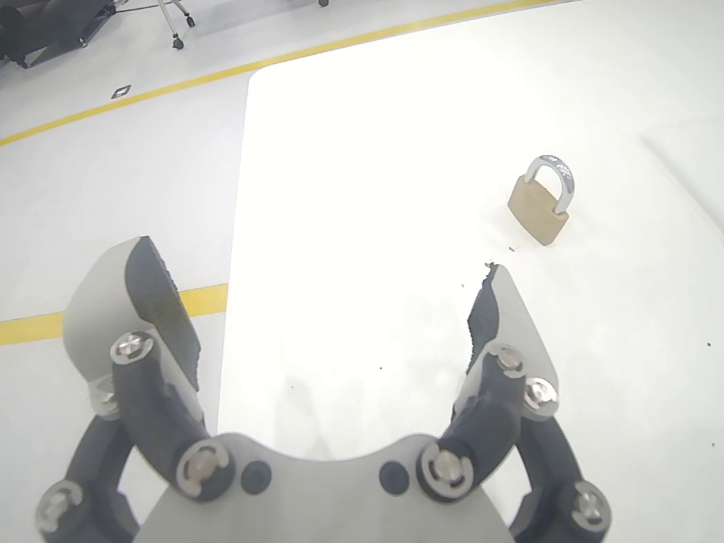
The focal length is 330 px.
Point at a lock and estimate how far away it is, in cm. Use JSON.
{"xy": [541, 207], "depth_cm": 23.0}
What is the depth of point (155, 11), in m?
2.968
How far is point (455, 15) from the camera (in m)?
1.870
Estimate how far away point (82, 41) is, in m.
2.811
